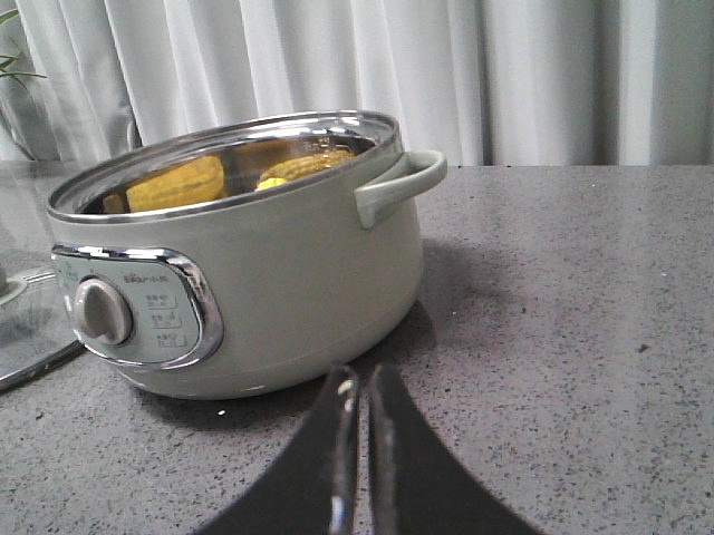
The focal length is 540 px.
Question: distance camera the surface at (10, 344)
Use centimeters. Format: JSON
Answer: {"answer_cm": 46.3}

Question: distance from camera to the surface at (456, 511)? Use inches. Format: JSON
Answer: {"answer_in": 2.6}

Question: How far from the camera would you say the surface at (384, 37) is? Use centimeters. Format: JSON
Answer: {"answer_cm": 70.2}

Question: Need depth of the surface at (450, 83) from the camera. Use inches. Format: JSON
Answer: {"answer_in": 27.2}

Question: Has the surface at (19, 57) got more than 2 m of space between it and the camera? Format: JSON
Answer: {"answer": false}

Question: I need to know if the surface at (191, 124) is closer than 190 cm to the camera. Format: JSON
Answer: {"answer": true}

